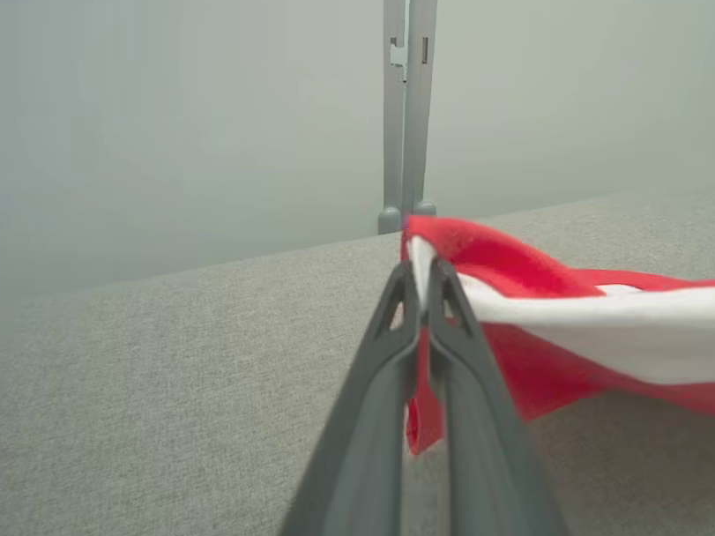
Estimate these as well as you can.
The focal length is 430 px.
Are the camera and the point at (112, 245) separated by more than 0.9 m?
no

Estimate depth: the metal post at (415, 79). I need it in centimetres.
roughly 62.0 cm

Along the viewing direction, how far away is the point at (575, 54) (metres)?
roughly 0.654 m

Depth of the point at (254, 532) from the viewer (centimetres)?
roughly 19.8 cm

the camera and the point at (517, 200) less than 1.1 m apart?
yes

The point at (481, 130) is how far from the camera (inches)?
roughly 27.2 in

